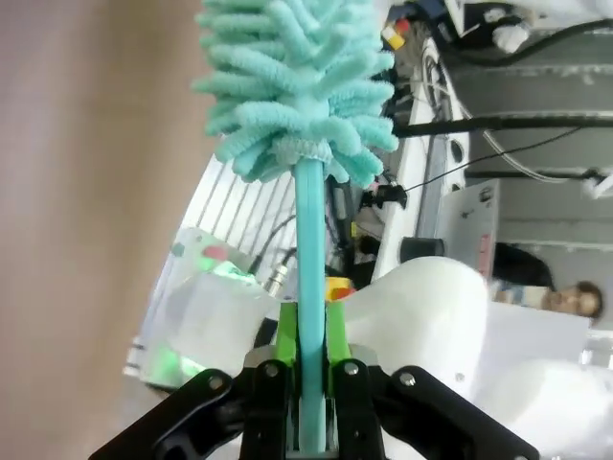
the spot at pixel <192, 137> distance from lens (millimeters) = 333
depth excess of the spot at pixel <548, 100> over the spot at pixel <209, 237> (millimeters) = 1868
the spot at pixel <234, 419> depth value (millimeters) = 98
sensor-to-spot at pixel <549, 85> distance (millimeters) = 2408
